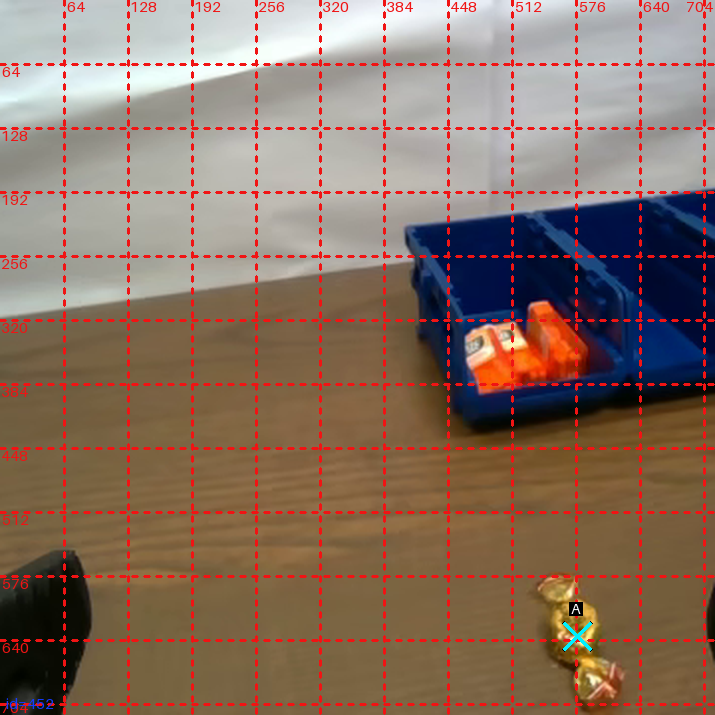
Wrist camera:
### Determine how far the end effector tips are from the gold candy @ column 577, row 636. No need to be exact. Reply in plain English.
Distance from the fingertips to the gold candy @ column 577, row 636: 20 centimetres.

